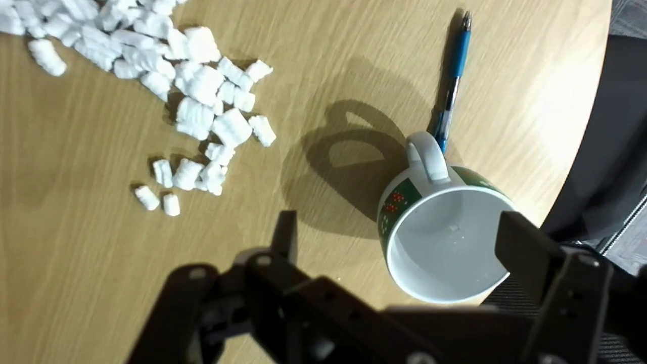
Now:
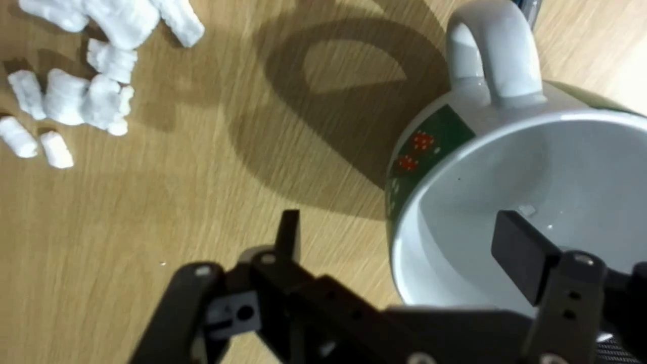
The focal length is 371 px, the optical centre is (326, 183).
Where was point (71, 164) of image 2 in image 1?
[178, 213]
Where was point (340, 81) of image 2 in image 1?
[348, 161]
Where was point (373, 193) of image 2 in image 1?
[366, 222]
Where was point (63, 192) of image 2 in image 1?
[168, 230]
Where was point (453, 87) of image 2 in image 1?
[410, 166]
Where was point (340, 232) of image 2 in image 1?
[346, 247]
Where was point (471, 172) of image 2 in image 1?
[422, 208]
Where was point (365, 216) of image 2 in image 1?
[361, 236]
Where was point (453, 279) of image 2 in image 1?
[415, 270]
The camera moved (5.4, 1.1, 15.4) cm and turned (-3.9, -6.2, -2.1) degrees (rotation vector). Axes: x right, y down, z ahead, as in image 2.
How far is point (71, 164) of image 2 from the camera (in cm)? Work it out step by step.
Same point in image 1: (178, 213)
Lens distortion: small
Corrected for the turn = (178, 213) rotated by (3.9, 6.2, 2.1) degrees = (223, 183)
Shift in x = 223 − 71 = 152 px
Pixels from centre = 223 − 326 = -103 px
Depth = (focal length × move right − pixels from centre × move ahead) / shift = (371 × 5.4 − (-103) × 15.4) / 152 = (2003.4 − (-1586.2)) / 152 = 3589.6 / 152 = 23.6 cm
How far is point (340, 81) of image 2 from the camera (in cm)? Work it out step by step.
Same point in image 1: (348, 161)
Lens distortion: small
Corrected for the turn = (348, 161) rotated by (3.9, 6.2, 2.1) degrees = (390, 137)
Shift in y = 137 − 81 = 56 px
Pixels from centre = 137 − 183 = -46 px
Depth = (focal length × move down − pixels from centre × move ahead) / shift = (371 × 1.1 − (-46) × 15.4) / 56 = (408.1 − (-708.4)) / 56 = 1116.5 / 56 = 19.9 cm
